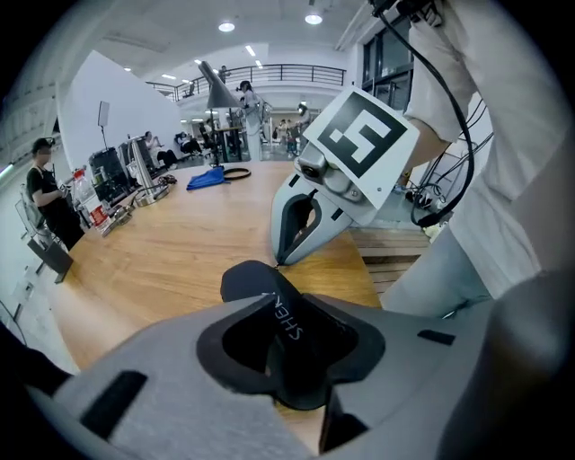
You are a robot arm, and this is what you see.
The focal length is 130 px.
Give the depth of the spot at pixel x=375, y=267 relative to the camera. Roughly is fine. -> Roughly 101 centimetres
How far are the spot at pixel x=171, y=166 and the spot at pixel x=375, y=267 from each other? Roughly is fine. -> Roughly 460 centimetres
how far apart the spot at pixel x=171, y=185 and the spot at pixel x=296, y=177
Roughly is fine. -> Roughly 65 centimetres
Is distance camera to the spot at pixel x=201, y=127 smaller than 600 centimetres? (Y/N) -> Y
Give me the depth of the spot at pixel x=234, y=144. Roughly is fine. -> Roughly 331 centimetres
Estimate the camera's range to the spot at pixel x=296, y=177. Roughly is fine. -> Roughly 15 centimetres
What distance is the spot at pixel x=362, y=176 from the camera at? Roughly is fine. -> Roughly 9 centimetres
